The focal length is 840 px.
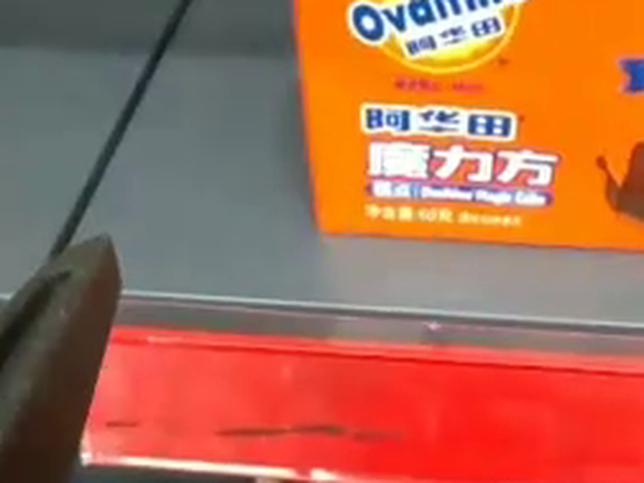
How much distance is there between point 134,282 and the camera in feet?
0.776

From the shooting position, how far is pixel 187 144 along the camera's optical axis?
0.919ft

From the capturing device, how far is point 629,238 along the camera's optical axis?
224 millimetres

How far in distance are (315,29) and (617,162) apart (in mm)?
82

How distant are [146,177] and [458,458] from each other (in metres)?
0.130

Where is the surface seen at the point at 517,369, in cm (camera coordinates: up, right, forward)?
(-3.2, 4.9, 20.6)

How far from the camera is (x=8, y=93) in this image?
306 millimetres

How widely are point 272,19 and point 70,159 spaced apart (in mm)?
103

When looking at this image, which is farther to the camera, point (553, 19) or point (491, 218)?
point (491, 218)

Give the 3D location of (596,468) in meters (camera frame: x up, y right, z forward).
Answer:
(-0.060, 0.073, 0.213)

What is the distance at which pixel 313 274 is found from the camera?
0.231 metres

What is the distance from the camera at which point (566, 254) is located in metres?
0.228

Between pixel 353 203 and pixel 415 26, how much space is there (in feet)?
0.186

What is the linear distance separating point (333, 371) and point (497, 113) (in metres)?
0.077

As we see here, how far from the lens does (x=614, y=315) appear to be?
0.693ft

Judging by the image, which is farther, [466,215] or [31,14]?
[31,14]

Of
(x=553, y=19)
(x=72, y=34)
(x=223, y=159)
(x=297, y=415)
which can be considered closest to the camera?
(x=553, y=19)

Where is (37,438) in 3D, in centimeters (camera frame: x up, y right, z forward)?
(-2.2, -3.1, 9.4)

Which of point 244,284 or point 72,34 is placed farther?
point 72,34

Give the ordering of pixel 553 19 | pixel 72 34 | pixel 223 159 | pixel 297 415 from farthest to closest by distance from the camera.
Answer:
1. pixel 72 34
2. pixel 223 159
3. pixel 297 415
4. pixel 553 19

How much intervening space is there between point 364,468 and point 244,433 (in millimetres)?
34

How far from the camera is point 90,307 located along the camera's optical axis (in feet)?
0.367

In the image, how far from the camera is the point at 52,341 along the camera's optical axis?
0.100m
